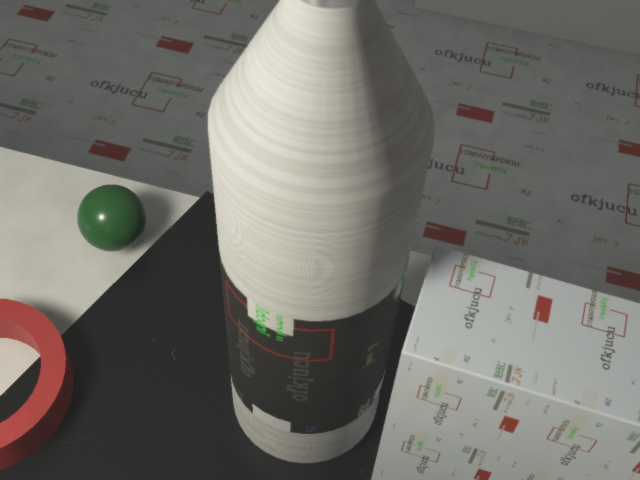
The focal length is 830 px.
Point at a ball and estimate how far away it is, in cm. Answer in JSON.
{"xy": [111, 217], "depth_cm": 53.6}
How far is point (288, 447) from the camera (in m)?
0.47
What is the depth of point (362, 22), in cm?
27.2
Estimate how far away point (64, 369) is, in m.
0.48
